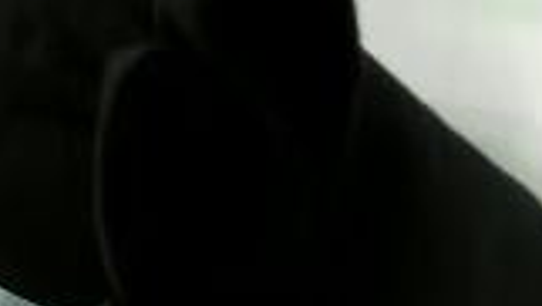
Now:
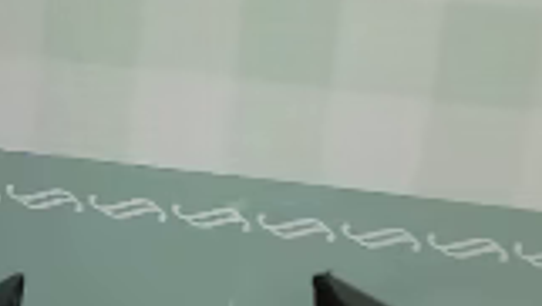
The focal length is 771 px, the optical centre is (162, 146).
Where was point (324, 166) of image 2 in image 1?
out of view
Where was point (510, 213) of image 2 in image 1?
out of view
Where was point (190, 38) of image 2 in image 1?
out of view
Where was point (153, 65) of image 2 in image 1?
out of view
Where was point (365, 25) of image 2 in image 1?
out of view
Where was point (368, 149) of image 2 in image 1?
out of view
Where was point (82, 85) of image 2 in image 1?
out of view
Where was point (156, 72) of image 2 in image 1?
out of view
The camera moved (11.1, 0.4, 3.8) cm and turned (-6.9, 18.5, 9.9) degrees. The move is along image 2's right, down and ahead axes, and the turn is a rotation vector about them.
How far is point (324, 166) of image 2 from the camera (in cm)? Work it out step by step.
Same point in image 1: out of view, so can't triangulate
Estimated depth ~ 32.6 cm
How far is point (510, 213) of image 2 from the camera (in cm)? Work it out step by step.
Same point in image 1: out of view, so can't triangulate
Estimated depth ~ 32.3 cm
